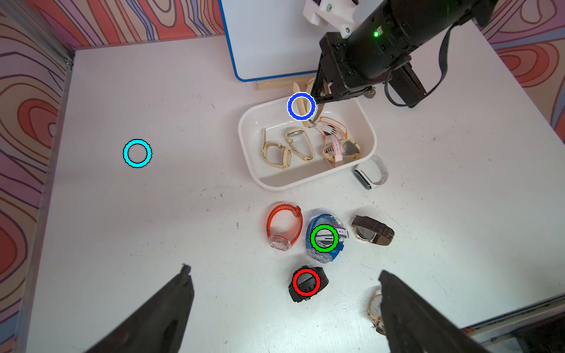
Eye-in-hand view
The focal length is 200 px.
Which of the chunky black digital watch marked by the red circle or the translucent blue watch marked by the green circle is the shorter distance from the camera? the chunky black digital watch
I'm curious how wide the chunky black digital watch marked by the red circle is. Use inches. 2.4 inches
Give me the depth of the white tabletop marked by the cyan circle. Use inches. 15.7 inches
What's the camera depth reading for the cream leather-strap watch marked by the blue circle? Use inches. 13.3 inches
